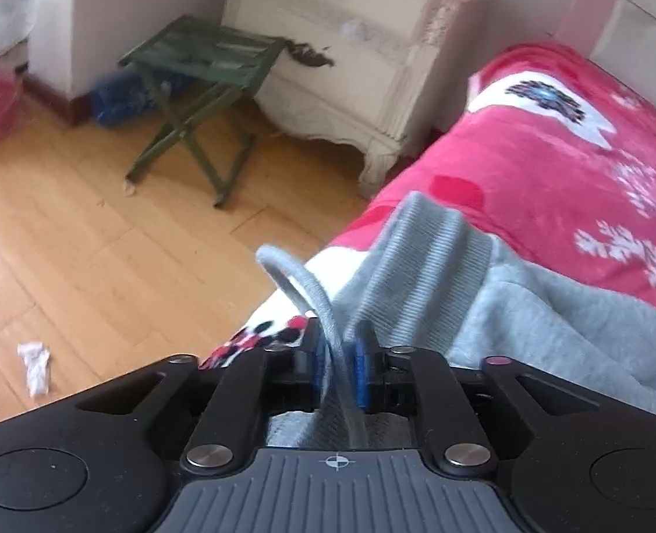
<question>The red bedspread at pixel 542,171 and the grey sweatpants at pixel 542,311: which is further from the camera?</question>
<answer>The red bedspread</answer>
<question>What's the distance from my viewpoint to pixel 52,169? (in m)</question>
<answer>Roughly 0.801 m</answer>
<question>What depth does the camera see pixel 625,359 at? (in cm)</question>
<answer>Roughly 17.8 cm</answer>
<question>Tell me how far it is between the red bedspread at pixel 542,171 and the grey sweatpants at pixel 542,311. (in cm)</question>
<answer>Roughly 22.5 cm</answer>
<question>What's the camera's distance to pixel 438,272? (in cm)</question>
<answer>Roughly 17.6 cm</answer>
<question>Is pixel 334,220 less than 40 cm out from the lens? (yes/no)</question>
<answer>No</answer>
